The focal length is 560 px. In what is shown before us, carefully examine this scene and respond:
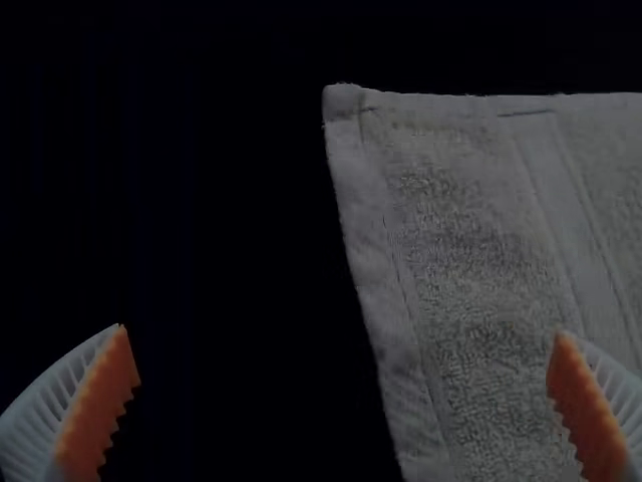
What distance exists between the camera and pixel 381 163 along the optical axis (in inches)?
7.68

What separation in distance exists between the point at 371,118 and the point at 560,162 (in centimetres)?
7.9

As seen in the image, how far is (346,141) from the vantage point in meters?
0.20

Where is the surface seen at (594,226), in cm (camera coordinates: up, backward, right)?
(1.0, -19.7, 9.7)

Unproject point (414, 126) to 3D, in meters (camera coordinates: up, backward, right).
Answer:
(0.047, -0.203, 0.026)

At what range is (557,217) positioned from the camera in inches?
7.78

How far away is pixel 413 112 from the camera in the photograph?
0.676ft

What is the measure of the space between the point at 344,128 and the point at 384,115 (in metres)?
0.02

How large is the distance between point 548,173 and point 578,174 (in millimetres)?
14

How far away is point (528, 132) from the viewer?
213mm

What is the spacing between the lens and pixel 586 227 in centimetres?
19.7

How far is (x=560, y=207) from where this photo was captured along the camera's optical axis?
0.655ft

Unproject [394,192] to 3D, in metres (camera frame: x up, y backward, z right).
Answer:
(0.020, -0.192, 0.017)

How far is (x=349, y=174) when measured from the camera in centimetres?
19.3

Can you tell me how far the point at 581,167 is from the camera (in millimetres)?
208
